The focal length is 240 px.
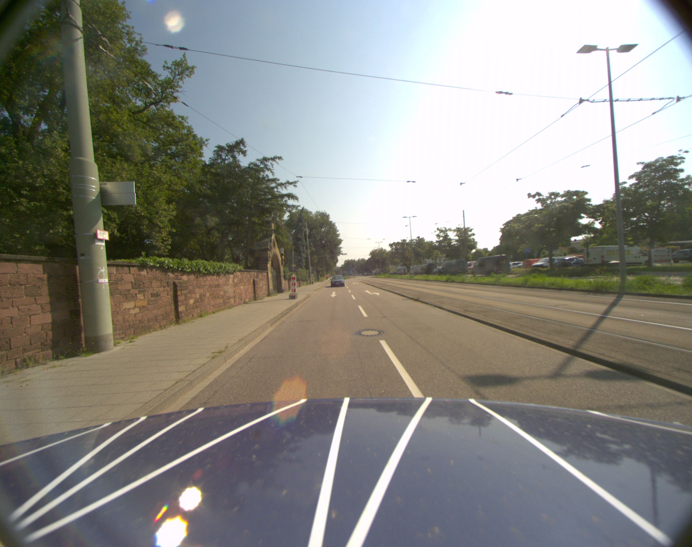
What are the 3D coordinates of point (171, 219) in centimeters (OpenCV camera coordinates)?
(-877, -281, 1212)

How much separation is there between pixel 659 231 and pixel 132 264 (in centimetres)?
3648

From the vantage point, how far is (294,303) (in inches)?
545

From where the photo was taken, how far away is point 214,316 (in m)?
10.2

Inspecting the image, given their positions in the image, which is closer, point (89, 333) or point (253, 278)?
point (89, 333)

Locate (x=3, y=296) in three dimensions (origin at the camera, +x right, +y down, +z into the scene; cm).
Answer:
(-565, 34, 400)

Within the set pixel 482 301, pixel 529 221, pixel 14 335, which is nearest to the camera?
pixel 14 335

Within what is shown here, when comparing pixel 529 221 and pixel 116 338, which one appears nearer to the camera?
pixel 116 338

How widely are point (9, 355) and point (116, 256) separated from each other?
84.6 ft

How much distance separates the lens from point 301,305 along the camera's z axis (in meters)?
13.3

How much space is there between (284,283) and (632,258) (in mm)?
36240

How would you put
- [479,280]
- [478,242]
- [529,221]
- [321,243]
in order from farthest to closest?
[321,243]
[478,242]
[529,221]
[479,280]

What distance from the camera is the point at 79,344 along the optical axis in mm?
5048

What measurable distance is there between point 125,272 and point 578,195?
33.5 metres

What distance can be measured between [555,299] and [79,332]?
586 inches

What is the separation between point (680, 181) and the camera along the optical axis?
19.8 metres

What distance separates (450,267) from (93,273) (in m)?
42.3

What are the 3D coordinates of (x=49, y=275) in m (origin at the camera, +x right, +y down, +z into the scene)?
(-5.67, -0.02, 4.63)

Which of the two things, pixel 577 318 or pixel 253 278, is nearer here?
pixel 577 318

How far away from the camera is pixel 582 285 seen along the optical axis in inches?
450

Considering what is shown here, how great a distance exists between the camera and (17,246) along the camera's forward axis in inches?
349

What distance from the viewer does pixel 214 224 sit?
15.8m

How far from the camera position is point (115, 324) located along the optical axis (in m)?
5.86
